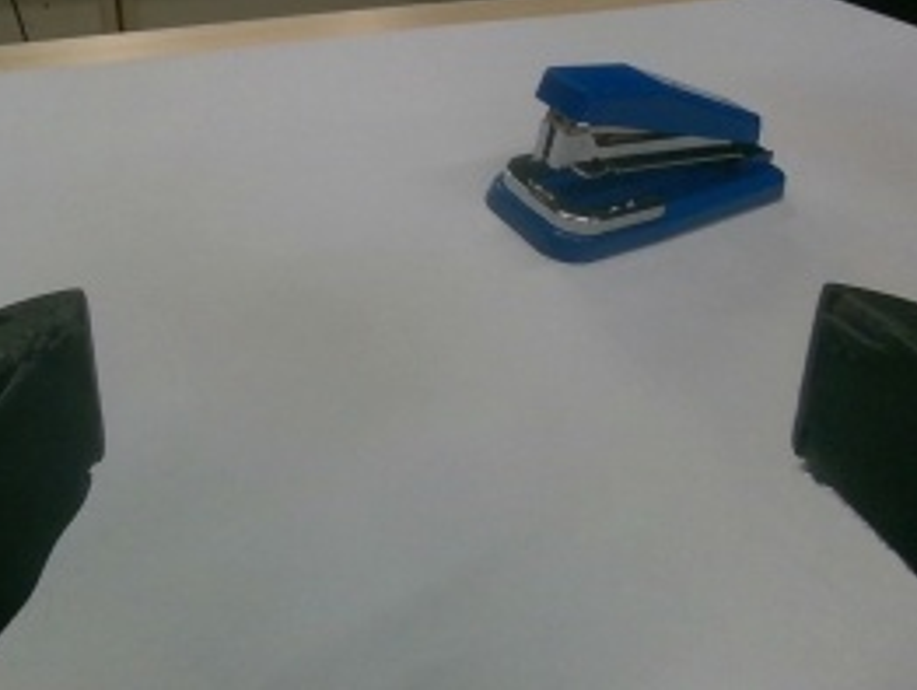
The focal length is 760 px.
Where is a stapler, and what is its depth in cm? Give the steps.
Position in the image: (645, 166)
Edge pixels: (489, 193), (741, 107)
Apparent size = √((741 - 489)² + (193 - 107)²) = 266 px
Actual size ≈ 11.1 cm
Depth = focal length × actual size / apparent size = 760 × 11.1 / 266 = 31.7 cm
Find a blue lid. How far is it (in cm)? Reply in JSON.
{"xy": [610, 96], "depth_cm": 26.9}
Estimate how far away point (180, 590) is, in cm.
16.9
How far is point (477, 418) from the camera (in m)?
0.218
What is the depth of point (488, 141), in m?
0.359
